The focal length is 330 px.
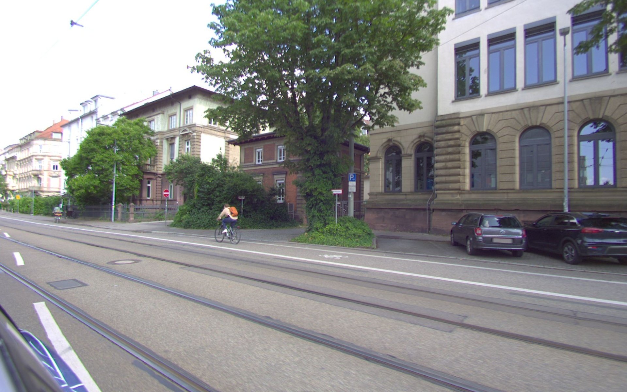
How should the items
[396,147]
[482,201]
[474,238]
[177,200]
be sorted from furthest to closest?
1. [177,200]
2. [396,147]
3. [482,201]
4. [474,238]

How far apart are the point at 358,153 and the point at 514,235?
2174cm

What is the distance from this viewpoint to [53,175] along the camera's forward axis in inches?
2853

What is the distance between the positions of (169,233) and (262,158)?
405 inches

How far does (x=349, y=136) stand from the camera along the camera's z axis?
605 inches

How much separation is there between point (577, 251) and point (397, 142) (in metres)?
11.9

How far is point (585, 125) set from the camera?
14.6m

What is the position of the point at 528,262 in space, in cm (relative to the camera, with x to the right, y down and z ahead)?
(693, 207, 1027)

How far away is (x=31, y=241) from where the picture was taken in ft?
43.1

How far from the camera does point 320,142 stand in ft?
48.4

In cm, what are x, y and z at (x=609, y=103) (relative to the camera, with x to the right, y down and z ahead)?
(1271, -377, 1377)

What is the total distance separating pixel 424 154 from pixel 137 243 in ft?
52.3

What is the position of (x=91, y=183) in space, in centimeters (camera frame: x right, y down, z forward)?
(-1983, -106, 2980)

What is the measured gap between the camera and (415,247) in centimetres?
1387

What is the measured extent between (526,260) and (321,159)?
28.8ft

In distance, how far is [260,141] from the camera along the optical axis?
92.4ft

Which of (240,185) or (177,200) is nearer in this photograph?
(240,185)

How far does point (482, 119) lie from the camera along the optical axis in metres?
16.6

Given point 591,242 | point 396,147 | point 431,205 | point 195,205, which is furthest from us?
point 195,205

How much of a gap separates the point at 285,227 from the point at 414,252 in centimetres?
1207

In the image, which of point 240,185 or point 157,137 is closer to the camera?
point 240,185

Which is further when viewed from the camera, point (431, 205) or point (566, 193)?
point (431, 205)

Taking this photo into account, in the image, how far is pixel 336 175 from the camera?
15.5 meters
